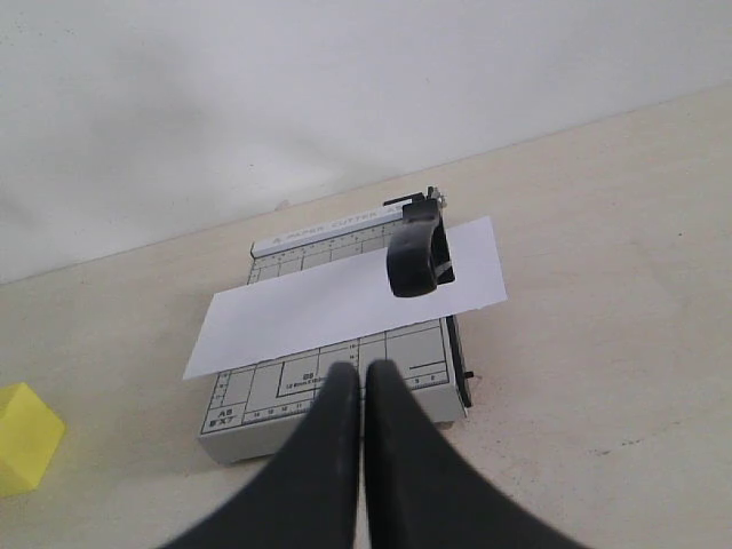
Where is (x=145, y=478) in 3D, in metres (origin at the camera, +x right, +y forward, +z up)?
(-0.159, 0.415, -0.166)

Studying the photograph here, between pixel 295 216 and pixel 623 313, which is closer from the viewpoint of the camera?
pixel 623 313

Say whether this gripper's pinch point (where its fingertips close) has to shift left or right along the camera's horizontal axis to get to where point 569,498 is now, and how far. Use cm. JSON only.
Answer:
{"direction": "right", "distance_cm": 11.0}

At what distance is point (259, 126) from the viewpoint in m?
0.632

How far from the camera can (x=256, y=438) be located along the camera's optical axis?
1.231ft

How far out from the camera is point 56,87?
615mm

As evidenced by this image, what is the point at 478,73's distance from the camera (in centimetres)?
58.7

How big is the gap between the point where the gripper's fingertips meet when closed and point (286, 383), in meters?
0.280

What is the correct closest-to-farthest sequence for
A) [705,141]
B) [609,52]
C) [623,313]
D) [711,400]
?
1. [711,400]
2. [623,313]
3. [705,141]
4. [609,52]

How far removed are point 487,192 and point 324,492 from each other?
524 millimetres

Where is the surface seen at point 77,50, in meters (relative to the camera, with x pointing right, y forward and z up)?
(-0.298, 0.591, 0.207)

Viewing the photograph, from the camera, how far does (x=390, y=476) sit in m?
0.076

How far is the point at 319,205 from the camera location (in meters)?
0.670

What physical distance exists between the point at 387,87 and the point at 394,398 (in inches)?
21.27

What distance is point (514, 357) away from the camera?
39.1 cm

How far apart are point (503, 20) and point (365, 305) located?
325 millimetres

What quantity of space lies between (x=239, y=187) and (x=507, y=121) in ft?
1.049

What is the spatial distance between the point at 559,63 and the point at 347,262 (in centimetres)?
30.7

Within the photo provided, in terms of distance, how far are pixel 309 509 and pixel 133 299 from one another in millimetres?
624

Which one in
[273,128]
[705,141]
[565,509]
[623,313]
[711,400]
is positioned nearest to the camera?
[565,509]

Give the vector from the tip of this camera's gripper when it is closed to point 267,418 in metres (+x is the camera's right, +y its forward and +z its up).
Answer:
(-0.063, 0.249, -0.078)

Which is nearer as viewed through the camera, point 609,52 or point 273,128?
point 609,52

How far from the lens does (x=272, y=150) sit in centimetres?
64.9

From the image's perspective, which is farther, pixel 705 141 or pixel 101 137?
pixel 101 137

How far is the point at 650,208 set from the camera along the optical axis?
46.8 centimetres

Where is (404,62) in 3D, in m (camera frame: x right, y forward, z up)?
(0.041, 0.583, 0.194)

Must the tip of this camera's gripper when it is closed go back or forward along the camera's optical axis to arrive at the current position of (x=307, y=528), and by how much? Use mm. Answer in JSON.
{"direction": "back", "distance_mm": 58}
